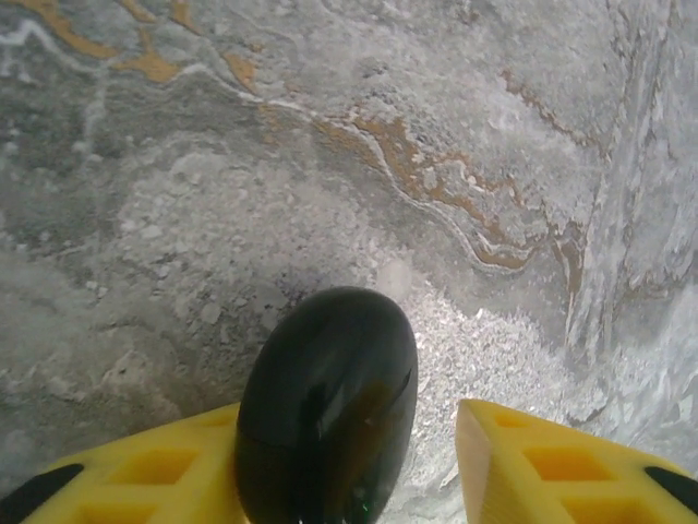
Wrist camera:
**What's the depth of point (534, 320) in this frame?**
~16 cm.

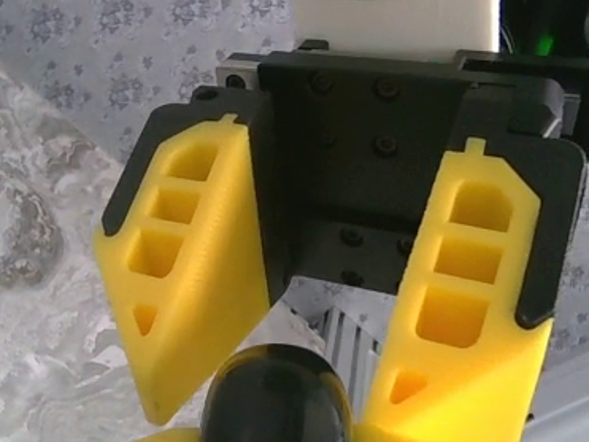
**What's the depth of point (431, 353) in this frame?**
~11 cm.

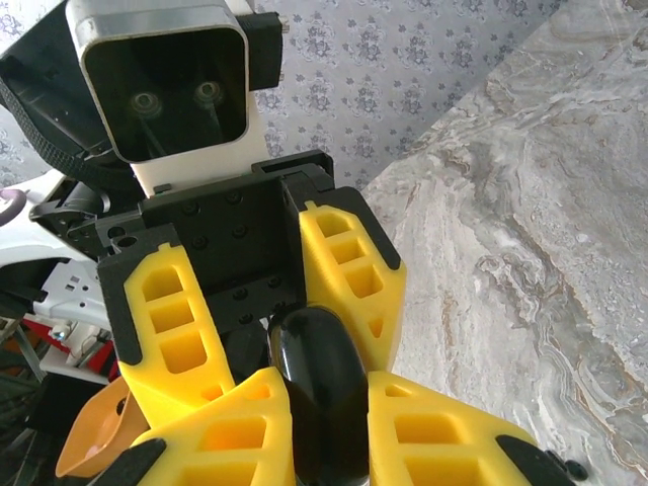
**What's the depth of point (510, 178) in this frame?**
~51 cm.

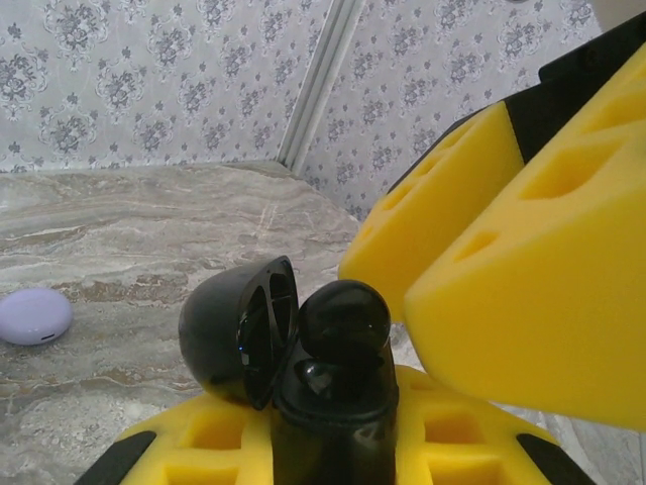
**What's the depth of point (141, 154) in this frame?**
~59 cm.

